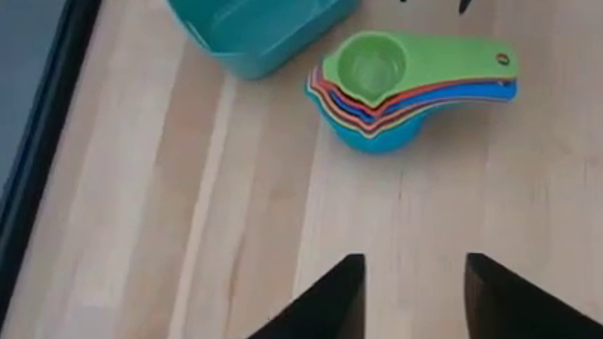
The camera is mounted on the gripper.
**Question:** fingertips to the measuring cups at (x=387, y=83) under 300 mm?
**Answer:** yes

